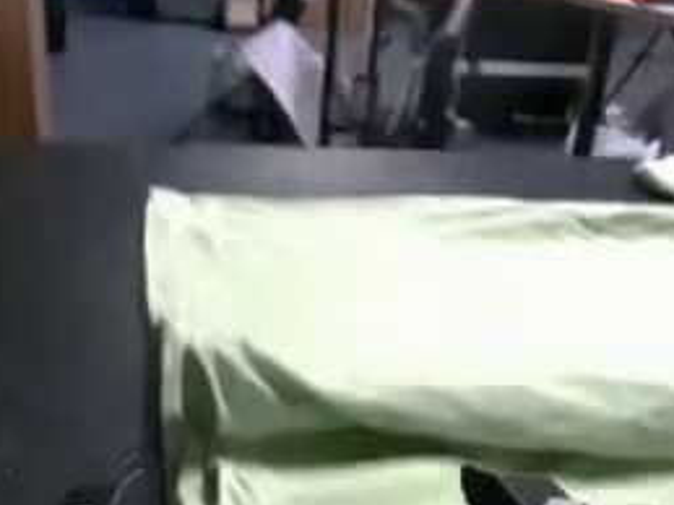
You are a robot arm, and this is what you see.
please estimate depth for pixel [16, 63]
3.2 feet
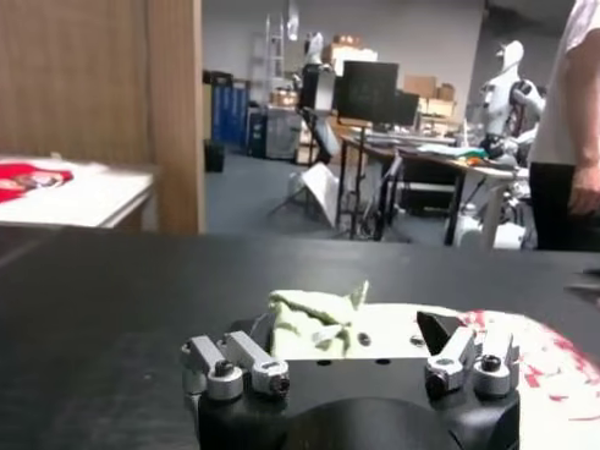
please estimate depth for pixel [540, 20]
20.5 feet
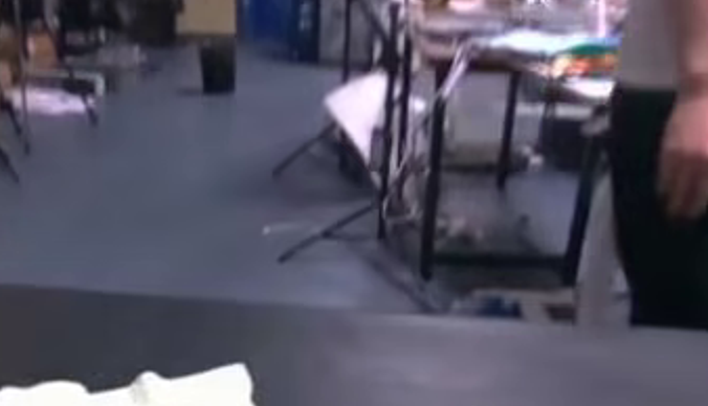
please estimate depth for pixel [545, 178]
11.4 feet
